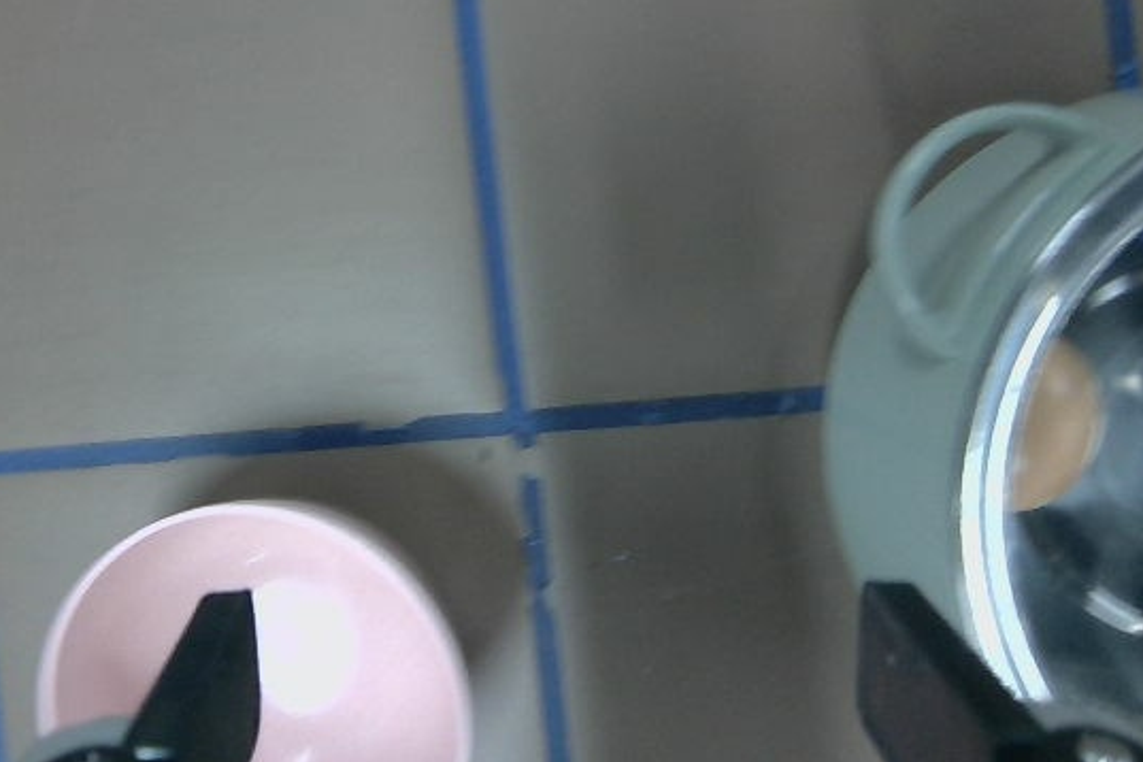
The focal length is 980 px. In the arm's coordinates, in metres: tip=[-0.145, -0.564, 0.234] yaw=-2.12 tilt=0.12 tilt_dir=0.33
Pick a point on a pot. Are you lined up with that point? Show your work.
Pot: at (986, 435)
Where the gripper would land: (561, 383)
Error right in the image: about 0.120 m
Error up in the image: about 0.004 m
Image right, in the arm's axes = (cos(yaw), sin(yaw)) = (cos(-2.12), sin(-2.12)) = (-0.522, -0.853)
Image up, in the arm's axes = (-sin(yaw), cos(yaw)) = (0.853, -0.522)
Move = error right * image right + error up * image up = 0.120 * (-0.522, -0.853) + 0.004 * (0.853, -0.522) = (-0.059, -0.104) m
New position = tip + move = (-0.145, -0.564) + (-0.059, -0.104) = (-0.204, -0.668) m
Length of the move = sqrt((-0.059)^2 + (-0.104)^2) = 0.120 m
Lined up (within 0.02 m)? 0.120 >= 0.02, so no
